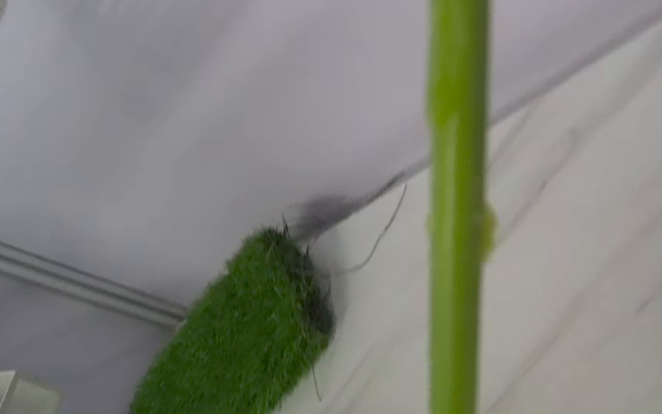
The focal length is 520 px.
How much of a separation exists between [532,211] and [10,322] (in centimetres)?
75.5

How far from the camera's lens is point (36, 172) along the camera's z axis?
0.675 metres

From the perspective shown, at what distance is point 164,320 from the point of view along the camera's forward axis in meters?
0.914

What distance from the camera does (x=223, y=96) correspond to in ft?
1.729

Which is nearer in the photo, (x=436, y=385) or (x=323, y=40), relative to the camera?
(x=436, y=385)

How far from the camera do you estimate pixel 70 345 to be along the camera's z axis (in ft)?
2.794

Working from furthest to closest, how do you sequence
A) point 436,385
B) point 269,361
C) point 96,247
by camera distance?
point 96,247
point 269,361
point 436,385

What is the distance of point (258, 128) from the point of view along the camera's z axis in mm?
551

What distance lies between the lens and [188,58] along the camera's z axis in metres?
0.499

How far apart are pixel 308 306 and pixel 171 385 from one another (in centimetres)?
24.4

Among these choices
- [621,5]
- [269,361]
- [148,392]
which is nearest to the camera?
[621,5]

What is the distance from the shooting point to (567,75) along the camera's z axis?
0.409 m

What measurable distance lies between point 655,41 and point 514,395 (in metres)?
0.241

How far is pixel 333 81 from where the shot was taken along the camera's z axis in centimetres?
48.7

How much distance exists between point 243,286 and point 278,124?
0.528 feet

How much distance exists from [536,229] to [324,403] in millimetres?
247

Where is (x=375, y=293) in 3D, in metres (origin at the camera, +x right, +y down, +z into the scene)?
(0.044, 0.075, 0.481)

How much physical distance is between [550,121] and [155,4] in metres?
0.321

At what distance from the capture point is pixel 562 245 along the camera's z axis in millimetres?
322

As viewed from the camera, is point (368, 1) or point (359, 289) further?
point (359, 289)

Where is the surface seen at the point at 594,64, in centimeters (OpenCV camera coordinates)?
(19.6, -9.9, 36.5)

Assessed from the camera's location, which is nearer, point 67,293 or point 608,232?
point 608,232

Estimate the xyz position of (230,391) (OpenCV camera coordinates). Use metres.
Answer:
(-0.099, 0.180, 0.567)
